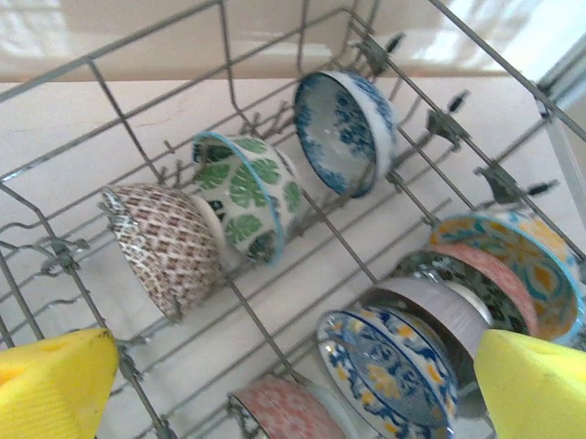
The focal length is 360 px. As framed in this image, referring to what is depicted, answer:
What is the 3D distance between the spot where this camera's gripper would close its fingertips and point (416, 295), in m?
0.17

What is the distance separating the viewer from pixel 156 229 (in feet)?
0.77

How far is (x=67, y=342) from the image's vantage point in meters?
0.08

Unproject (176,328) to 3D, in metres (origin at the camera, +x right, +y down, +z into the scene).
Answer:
(-0.102, 0.098, 0.320)

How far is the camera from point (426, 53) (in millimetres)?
449

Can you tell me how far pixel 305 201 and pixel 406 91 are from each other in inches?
7.66

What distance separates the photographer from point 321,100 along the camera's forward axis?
34.1 cm

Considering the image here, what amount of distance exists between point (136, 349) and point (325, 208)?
0.21 metres

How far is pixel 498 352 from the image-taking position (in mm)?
85

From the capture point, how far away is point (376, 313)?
0.25 m

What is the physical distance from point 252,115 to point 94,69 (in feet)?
0.59

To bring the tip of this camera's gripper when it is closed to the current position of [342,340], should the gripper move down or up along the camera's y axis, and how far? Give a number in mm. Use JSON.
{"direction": "down", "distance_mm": 70}

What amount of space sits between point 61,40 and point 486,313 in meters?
0.49

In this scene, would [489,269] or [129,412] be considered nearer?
[489,269]

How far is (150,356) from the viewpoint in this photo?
310mm

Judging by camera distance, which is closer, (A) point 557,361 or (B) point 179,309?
(A) point 557,361

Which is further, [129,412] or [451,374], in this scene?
[129,412]

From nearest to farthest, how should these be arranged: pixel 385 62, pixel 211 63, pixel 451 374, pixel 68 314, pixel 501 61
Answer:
pixel 451 374 → pixel 501 61 → pixel 68 314 → pixel 385 62 → pixel 211 63

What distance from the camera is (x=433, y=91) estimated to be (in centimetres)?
46.3

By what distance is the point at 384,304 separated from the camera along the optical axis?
0.26 m

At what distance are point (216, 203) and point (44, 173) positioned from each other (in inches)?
7.92

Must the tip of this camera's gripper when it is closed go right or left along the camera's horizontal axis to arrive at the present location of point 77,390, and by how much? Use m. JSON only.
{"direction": "left", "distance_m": 0.049}

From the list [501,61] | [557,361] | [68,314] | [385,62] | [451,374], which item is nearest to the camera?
[557,361]

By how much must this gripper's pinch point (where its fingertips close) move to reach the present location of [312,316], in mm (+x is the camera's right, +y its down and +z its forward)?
(18, 54, 231)

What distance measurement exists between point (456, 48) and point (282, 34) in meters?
0.22

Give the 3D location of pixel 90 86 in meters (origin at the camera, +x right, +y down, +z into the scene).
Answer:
(-0.244, -0.162, 0.434)

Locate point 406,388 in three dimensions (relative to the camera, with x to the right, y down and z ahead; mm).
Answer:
(95, 140, 296)
